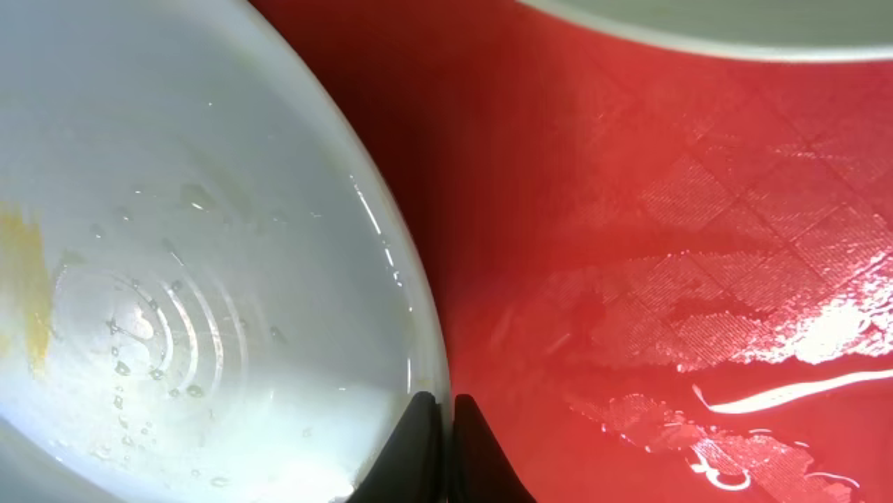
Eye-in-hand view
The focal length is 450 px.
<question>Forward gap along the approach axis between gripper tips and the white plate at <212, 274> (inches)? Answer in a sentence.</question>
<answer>Moving straight along its axis, the tool tip reaches the level of the white plate at <212, 274> after 0.7 inches.</answer>
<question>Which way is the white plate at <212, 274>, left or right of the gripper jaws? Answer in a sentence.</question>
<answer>With respect to the fingers, the white plate at <212, 274> is located on the left.</answer>
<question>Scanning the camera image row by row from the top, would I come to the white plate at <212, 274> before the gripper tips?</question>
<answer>Yes.</answer>
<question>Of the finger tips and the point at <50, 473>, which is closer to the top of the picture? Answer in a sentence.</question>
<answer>The finger tips are nearer the top of the picture than the point at <50, 473>.</answer>
